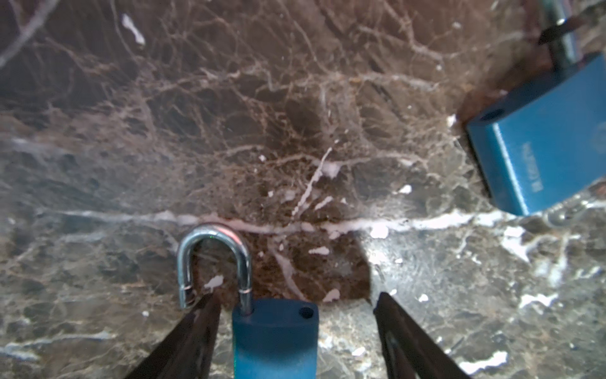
> how much distance between gripper fingers and the blue padlock @ [274, 324]
Answer in inches.
0.5
